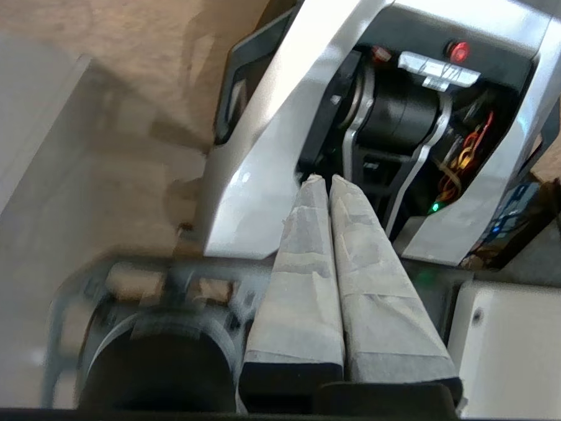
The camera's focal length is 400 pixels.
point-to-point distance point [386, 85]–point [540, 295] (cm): 41.5
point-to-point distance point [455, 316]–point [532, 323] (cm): 5.9
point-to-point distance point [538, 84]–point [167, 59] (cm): 65.0
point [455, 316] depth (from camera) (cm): 34.5
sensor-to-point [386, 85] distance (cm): 64.1
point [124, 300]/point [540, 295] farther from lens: point [540, 295]
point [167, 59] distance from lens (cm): 78.7
